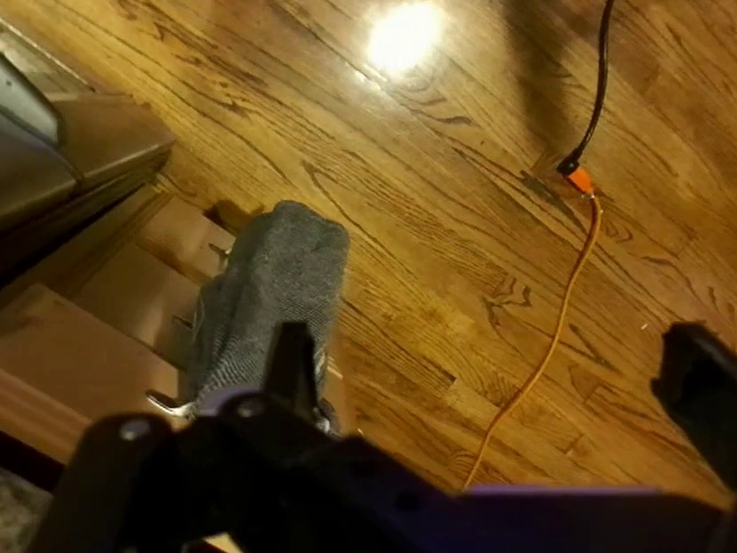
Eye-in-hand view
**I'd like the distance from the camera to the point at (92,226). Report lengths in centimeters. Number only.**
71

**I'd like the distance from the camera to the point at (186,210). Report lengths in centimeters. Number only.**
98

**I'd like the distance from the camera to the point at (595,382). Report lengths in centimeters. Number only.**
136

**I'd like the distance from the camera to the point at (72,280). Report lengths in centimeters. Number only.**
56

